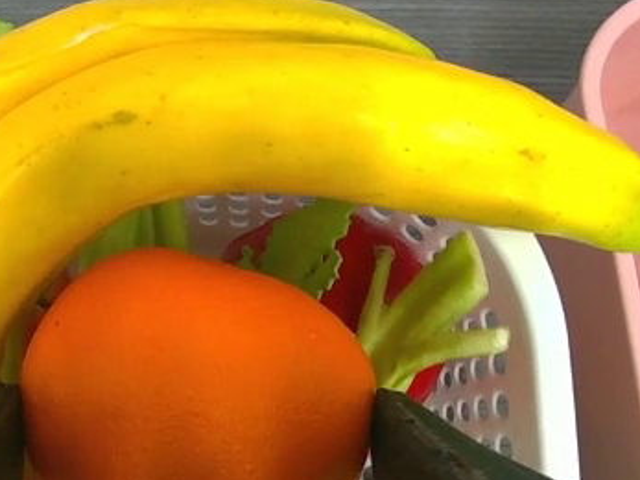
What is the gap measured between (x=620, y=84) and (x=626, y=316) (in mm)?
95

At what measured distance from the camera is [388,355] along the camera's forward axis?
157mm

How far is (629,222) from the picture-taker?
0.137m

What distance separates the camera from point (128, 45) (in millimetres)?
132

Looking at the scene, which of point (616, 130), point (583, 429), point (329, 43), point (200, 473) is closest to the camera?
point (200, 473)

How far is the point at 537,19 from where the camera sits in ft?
0.992

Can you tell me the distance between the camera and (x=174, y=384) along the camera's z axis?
4.65 inches

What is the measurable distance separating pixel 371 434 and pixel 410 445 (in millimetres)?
25

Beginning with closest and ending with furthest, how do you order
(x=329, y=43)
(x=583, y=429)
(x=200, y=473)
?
(x=200, y=473), (x=329, y=43), (x=583, y=429)

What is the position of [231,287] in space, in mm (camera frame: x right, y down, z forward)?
(-16, 9, 132)

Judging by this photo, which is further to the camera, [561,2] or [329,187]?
[561,2]

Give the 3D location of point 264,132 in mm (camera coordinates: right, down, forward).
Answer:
(-10, -18, 124)

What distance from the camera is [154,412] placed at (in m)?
0.117

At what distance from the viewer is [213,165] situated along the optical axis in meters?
0.126

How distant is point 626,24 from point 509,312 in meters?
0.083

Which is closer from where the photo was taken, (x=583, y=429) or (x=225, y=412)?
(x=225, y=412)

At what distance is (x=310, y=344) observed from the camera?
0.425 feet

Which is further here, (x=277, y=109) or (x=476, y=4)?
(x=476, y=4)

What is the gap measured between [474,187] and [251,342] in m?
0.046

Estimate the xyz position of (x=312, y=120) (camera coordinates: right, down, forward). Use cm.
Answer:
(-0.2, -1.9, 12.3)

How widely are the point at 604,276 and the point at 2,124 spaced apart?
0.154 meters

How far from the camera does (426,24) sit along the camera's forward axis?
300 mm
